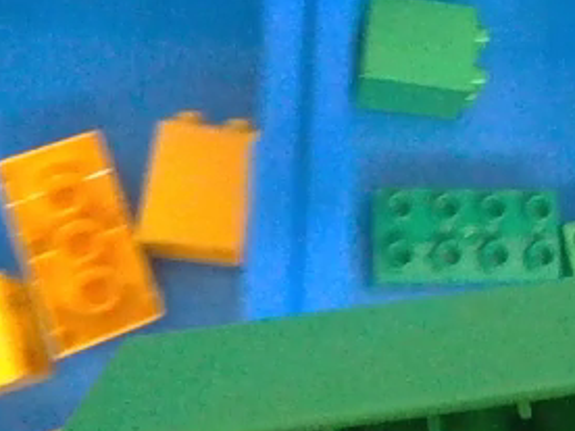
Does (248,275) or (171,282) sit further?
(171,282)

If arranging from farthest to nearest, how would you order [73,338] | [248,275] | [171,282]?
[171,282], [73,338], [248,275]

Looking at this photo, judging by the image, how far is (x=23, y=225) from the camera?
0.884 ft

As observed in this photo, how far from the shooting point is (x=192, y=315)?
28.4 centimetres

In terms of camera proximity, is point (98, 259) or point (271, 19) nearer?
point (271, 19)

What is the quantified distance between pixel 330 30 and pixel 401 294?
0.120m

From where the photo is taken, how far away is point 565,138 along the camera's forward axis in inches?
11.73

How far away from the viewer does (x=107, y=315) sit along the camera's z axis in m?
0.263

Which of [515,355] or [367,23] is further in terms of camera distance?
[367,23]

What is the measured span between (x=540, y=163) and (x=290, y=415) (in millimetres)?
248

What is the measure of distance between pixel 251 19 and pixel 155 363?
0.791 feet

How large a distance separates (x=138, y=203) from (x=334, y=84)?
12.2 centimetres

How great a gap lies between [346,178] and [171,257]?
4.29 inches

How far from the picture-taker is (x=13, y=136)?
297mm

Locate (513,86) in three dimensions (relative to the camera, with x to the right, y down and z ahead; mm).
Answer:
(86, -49, 302)

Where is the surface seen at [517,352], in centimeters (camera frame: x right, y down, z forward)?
(2.0, 1.2, 6.9)

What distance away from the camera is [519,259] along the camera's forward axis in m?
0.271

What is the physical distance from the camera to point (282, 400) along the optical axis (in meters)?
0.072

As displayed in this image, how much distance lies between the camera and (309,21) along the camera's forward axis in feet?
0.629

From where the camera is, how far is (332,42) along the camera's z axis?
0.189 metres

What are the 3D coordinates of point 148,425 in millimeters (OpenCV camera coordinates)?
(-11, 17, 73)

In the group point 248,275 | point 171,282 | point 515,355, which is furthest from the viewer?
point 171,282
